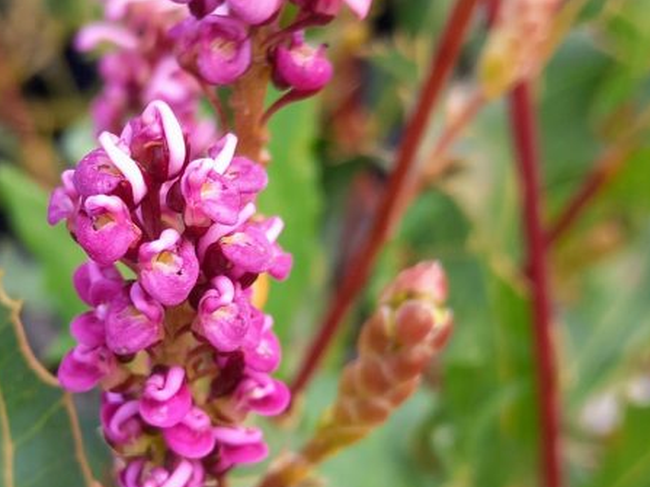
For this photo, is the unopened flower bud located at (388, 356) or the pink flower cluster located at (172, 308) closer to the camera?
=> the pink flower cluster
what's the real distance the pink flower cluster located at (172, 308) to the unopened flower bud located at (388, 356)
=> 3.5 centimetres
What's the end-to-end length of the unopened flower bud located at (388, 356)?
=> 2.4 centimetres
